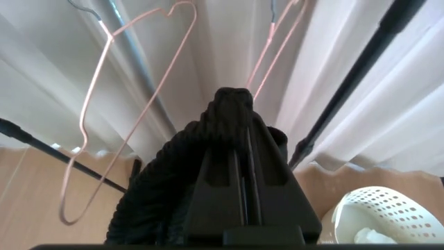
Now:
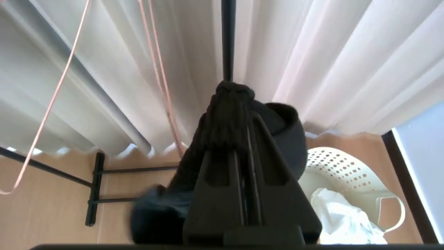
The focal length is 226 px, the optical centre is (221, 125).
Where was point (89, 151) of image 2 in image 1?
[127, 156]
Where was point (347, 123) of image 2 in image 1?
[404, 160]
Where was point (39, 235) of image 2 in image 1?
[72, 234]
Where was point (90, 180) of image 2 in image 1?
[125, 186]
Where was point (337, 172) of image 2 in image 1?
[390, 214]
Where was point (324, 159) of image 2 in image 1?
[376, 198]
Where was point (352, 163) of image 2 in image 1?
[413, 209]
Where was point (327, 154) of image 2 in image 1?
[382, 194]
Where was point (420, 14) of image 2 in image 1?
out of view
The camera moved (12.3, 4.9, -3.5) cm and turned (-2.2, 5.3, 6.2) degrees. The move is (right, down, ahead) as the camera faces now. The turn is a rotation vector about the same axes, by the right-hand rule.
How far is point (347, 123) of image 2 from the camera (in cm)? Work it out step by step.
Same point in image 1: (404, 160)
Lens distortion: small
With the camera's turn undone = (404, 160) rotated by (2.2, -5.3, -6.2) degrees = (373, 132)
Parallax in x = 373 - 347 = 26 px
Pixels from centre = 373 - 221 = 152 px
Depth = (focal length * move right - pixels from centre * move ahead) / parallax = (226 * 12.3 - 152 * (-3.5)) / 26 = (2779.8 - (-532)) / 26 = 3311.8 / 26 = 127.4 cm
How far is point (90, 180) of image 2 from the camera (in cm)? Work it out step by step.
Same point in image 1: (125, 186)
Lens distortion: small
With the camera's turn undone = (125, 186) rotated by (2.2, -5.3, -6.2) degrees = (108, 191)
Parallax in x = 108 - 90 = 18 px
Pixels from centre = 108 - 221 = -113 px
Depth = (focal length * move right - pixels from centre * move ahead) / parallax = (226 * 12.3 - (-113) * (-3.5)) / 18 = (2779.8 - 395.5) / 18 = 2384.3 / 18 = 132.5 cm
